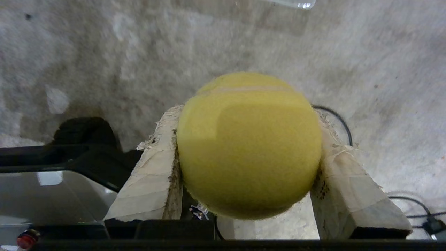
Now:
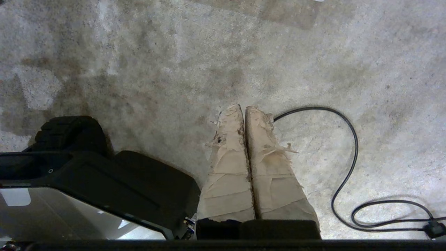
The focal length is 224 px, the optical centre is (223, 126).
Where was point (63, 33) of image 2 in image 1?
[81, 43]
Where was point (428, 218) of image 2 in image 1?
[426, 214]
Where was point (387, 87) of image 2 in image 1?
[375, 86]
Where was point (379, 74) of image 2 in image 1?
[367, 74]
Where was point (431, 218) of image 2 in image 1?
[429, 214]
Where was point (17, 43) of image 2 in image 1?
[40, 53]
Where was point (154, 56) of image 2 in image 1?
[161, 62]
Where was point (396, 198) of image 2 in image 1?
[393, 194]
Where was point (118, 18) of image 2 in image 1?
[131, 29]
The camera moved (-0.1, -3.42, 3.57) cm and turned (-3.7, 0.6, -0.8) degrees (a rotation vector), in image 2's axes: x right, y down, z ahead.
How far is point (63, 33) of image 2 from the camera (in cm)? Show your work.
Same point in image 1: (81, 43)
Lens distortion: small
Corrected for the turn = (81, 43) rotated by (3.7, -0.6, 0.8) degrees = (75, 23)
Parallax in x = 75 − 63 = 12 px
Pixels from centre = 75 − 223 = -148 px
Depth = (focal length × move right − pixels from centre × move ahead) / parallax = (224 × (-0.1) − (-148) × 3.57) / 12 = (-22.4 − (-528.36)) / 12 = 505.96 / 12 = 42.2 cm
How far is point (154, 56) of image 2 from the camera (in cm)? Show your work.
Same point in image 1: (161, 62)
Lens distortion: small
Corrected for the turn = (161, 62) rotated by (3.7, -0.6, 0.8) degrees = (158, 45)
Parallax in y = 45 − 56 = -11 px
Pixels from centre = 45 − 126 = -81 px
Depth = (focal length × move down − pixels from centre × move ahead) / parallax = (224 × (-3.42) − (-81) × 3.57) / (-11) = (-766.08 − (-289.17)) / (-11) = -476.91 / (-11) = 43.4 cm
